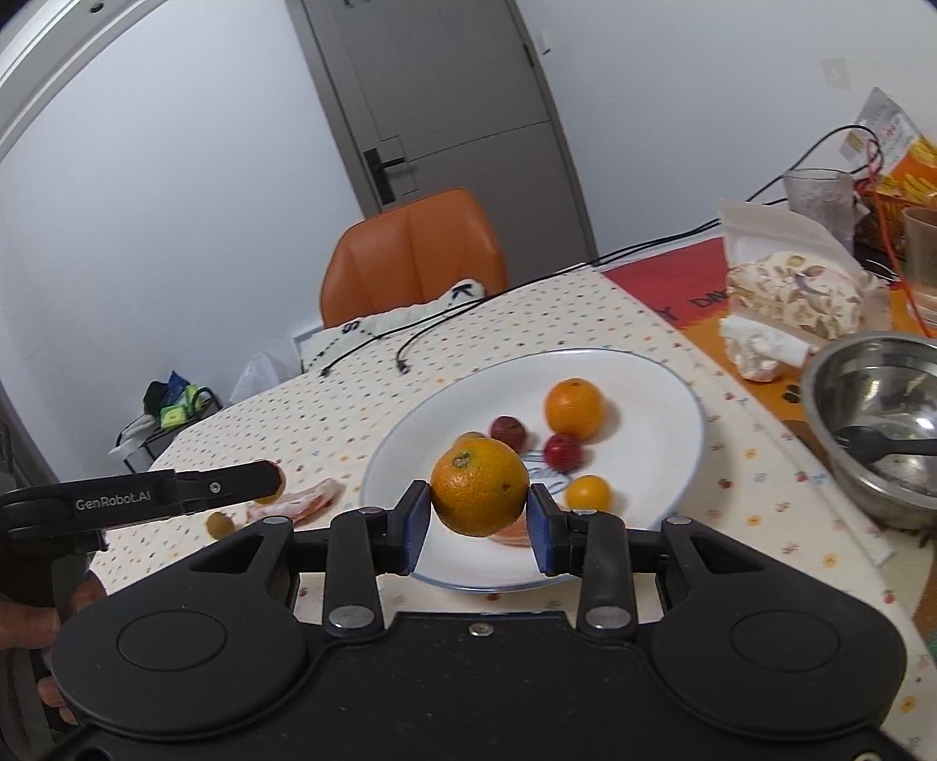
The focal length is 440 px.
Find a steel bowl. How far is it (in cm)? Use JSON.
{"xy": [847, 387], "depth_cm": 19.0}
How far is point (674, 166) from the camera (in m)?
0.977
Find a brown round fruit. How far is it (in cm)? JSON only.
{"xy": [509, 429], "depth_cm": 28.7}
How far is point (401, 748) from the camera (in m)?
0.034
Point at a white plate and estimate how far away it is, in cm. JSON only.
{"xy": [645, 450], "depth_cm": 24.5}
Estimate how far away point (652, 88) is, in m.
0.873
